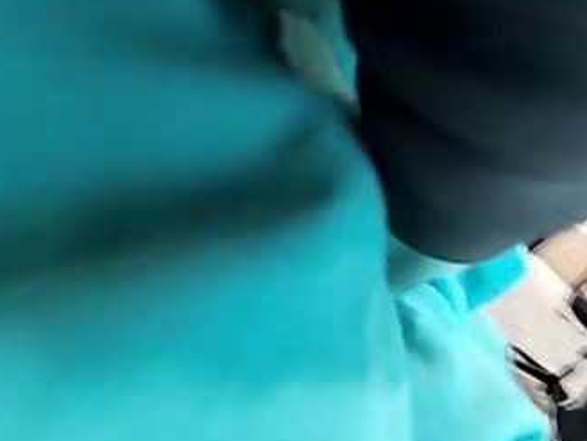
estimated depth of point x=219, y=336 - 0.075 m
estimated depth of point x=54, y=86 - 0.078 m
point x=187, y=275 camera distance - 0.074 m
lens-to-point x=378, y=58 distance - 0.085 m
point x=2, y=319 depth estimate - 0.063 m
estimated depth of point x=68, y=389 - 0.064 m
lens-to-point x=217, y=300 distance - 0.075 m
